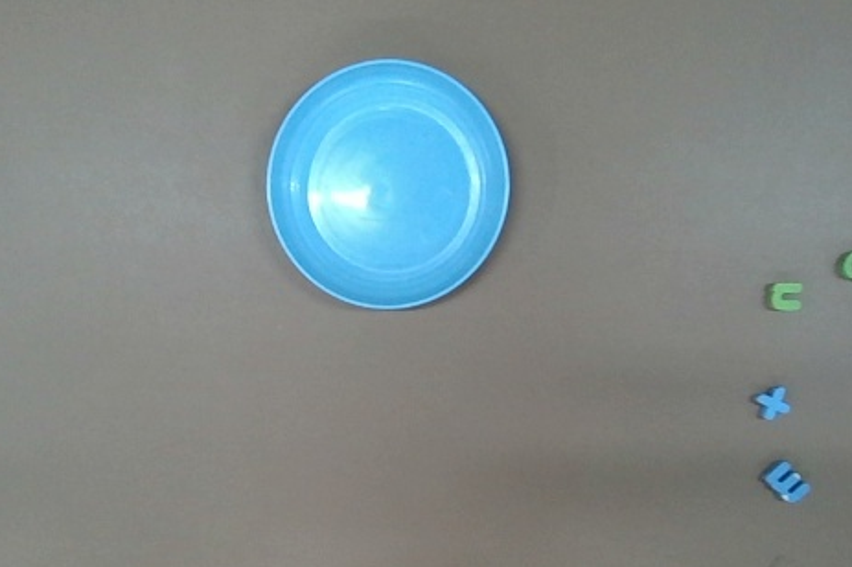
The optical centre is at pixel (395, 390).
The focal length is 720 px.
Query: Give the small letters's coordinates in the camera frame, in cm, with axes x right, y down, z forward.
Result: (33.7, -8.2, 60.9)
